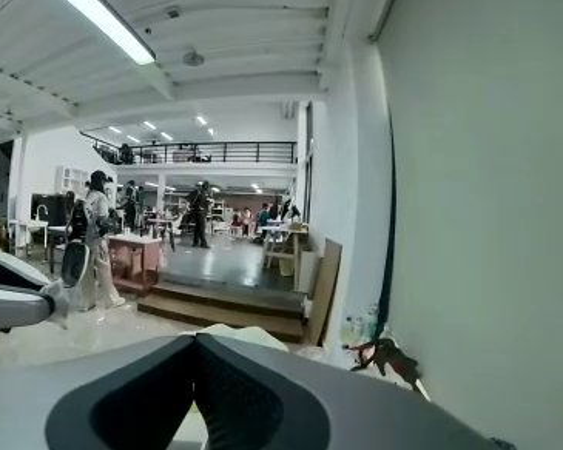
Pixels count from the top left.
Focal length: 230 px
<question>distance camera point (104, 67)</question>
<answer>6.3ft</answer>
<question>What's the camera's distance to point (209, 156)?</question>
<answer>16.1ft</answer>
<question>Compared with point (279, 74), is point (340, 136) farther from the camera? True or false?</question>
<answer>false</answer>
